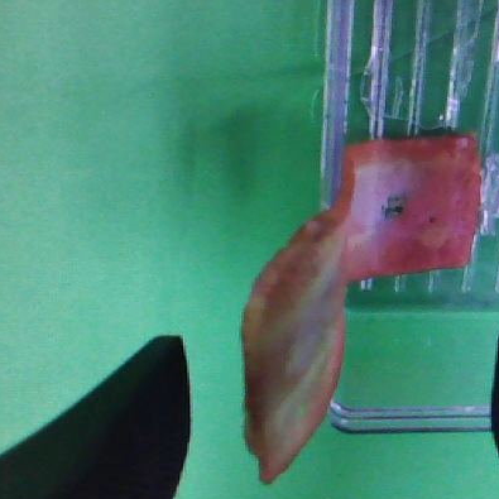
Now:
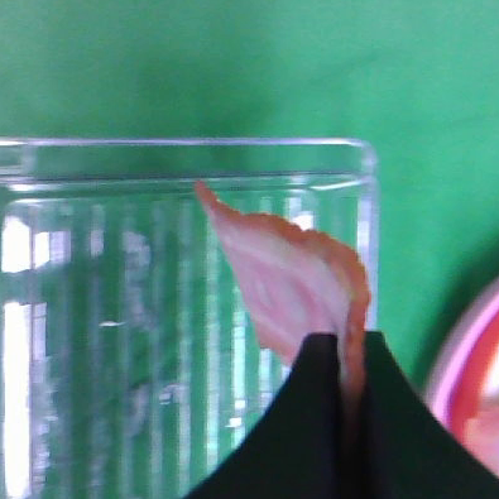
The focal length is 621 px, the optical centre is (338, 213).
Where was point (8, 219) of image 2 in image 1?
out of view
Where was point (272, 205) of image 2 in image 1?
out of view
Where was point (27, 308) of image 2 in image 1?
out of view
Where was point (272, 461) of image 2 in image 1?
on the gripper
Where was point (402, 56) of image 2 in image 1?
out of view
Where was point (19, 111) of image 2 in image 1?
out of view
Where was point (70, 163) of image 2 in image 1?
out of view
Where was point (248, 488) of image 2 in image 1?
on the gripper
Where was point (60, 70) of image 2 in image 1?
out of view
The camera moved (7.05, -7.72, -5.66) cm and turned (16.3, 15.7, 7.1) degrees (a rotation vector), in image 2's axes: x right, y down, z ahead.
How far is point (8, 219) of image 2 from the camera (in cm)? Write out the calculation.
Same point in image 1: out of view, so can't triangulate
Depth by eye ≈ 22.7 cm
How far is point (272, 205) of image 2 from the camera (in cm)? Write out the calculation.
Same point in image 1: out of view, so can't triangulate
Depth by eye ≈ 26.1 cm
